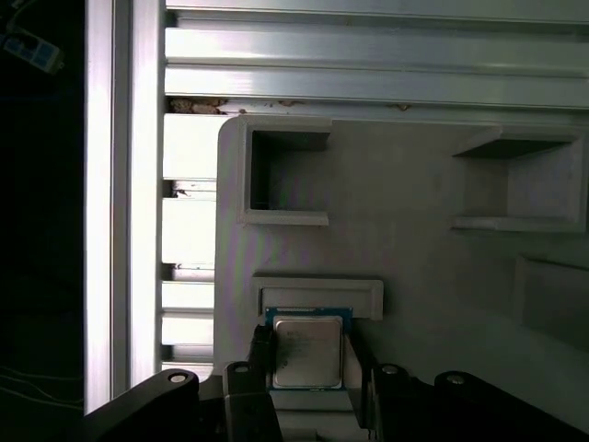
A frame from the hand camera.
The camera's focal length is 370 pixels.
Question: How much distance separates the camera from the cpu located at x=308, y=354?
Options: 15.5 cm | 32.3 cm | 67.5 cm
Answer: 15.5 cm

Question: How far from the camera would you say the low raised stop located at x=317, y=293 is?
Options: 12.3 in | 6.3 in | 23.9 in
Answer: 6.3 in

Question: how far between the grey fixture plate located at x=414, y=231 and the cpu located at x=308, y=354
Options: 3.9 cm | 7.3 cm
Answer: 7.3 cm

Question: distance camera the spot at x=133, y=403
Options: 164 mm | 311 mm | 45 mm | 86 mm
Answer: 86 mm

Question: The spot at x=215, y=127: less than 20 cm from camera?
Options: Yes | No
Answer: Yes

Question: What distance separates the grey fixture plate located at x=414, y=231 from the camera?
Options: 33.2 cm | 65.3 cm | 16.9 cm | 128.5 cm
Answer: 16.9 cm

